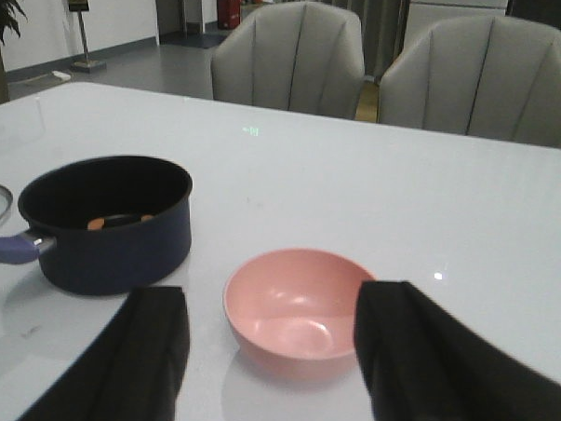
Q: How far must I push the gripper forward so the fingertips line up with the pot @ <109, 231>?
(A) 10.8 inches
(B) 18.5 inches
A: (A)
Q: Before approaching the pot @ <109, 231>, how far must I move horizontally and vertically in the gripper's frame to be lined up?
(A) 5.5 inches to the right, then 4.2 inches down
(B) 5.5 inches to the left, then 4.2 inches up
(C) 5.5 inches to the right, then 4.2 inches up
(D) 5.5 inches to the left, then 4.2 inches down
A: (D)
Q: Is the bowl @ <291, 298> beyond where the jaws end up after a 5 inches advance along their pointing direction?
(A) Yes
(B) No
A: (A)
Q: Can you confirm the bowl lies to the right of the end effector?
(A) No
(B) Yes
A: (B)
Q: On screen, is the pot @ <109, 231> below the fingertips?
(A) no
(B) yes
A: (A)
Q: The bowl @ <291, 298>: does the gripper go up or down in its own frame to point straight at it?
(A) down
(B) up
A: (A)
